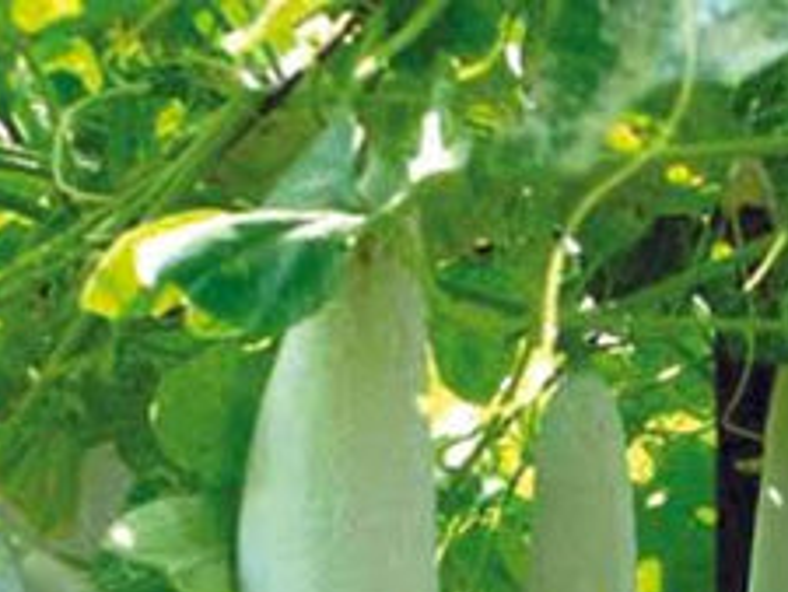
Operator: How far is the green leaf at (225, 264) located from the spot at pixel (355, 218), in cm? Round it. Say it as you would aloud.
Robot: Four centimetres.
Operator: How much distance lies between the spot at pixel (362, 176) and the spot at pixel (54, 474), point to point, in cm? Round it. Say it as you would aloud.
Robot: Twenty-six centimetres.
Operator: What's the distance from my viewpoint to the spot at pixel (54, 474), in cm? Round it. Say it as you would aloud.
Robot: One hundred fifty-eight centimetres.
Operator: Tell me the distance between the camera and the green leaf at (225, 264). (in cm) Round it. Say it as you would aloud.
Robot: One hundred thirty centimetres.
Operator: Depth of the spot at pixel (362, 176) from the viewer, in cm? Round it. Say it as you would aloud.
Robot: One hundred thirty-four centimetres.
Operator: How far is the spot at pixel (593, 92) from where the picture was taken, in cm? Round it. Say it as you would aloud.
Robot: One hundred twenty centimetres.
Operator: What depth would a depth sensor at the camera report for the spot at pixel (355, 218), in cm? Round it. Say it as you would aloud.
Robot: One hundred thirty-one centimetres.
